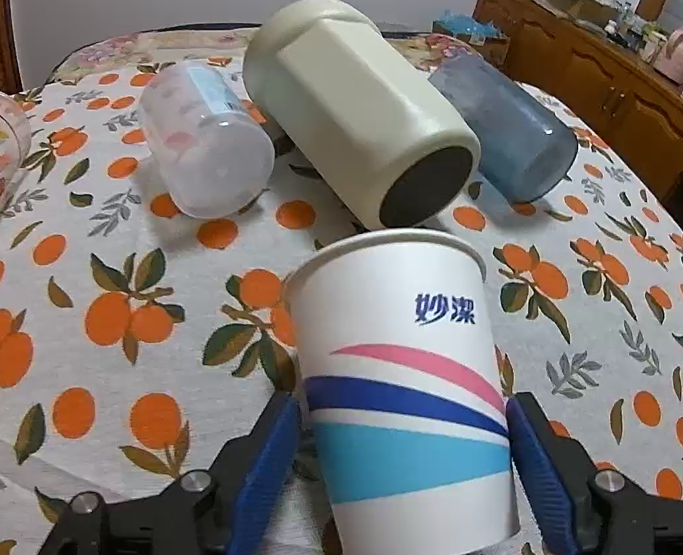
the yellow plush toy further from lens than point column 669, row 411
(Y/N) no yellow plush toy in this image
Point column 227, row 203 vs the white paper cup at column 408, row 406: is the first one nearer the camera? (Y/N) N
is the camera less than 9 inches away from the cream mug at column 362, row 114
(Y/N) Y
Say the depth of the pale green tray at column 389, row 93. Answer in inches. not in the image
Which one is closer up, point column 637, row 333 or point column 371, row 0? point column 637, row 333
